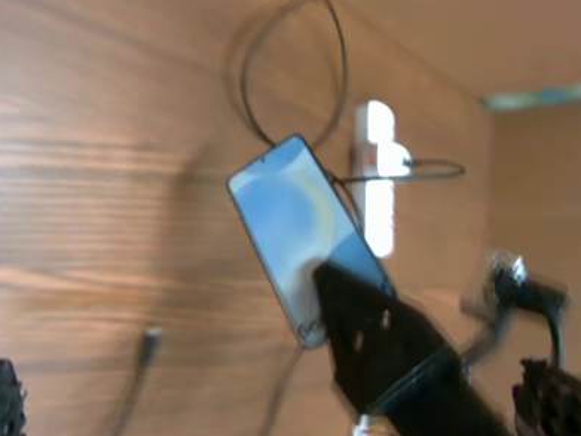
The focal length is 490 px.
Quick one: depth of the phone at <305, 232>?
about 359 mm

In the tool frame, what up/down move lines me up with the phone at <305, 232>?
down by 96 mm

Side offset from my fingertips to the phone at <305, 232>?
right by 35 mm

